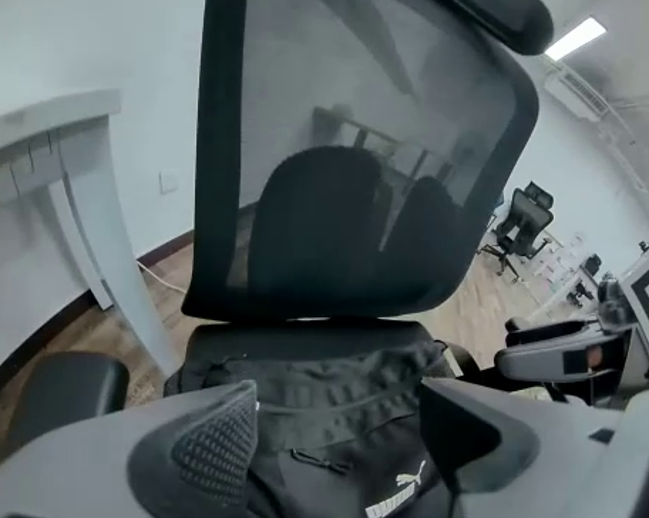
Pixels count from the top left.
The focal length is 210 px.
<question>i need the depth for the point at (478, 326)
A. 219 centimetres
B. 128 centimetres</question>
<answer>B</answer>
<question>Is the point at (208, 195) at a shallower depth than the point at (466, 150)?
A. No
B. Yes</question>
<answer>B</answer>
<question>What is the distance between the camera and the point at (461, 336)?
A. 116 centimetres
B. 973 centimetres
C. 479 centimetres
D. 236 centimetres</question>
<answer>A</answer>
